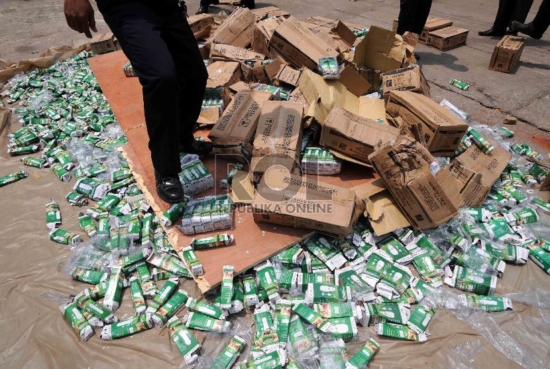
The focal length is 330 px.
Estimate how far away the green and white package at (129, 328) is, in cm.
174.2
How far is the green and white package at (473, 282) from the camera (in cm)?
192.0
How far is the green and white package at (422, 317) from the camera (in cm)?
175.9
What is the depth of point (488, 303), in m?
1.83
